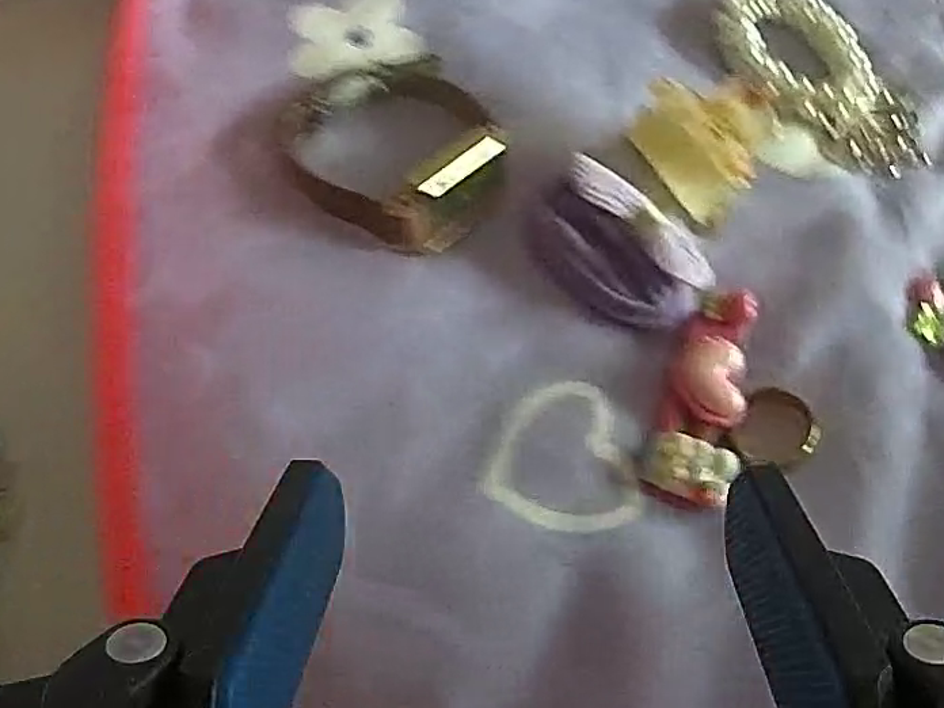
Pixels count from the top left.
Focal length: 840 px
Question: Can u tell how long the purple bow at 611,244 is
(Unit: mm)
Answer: Approximately 52 mm.

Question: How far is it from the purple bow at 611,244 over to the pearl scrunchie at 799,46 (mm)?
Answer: Approximately 128 mm.

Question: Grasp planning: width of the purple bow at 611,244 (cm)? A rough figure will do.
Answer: Approximately 3 cm.

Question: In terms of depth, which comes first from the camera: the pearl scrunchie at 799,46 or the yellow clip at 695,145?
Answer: The yellow clip.

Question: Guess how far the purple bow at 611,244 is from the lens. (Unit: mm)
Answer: Approximately 213 mm.

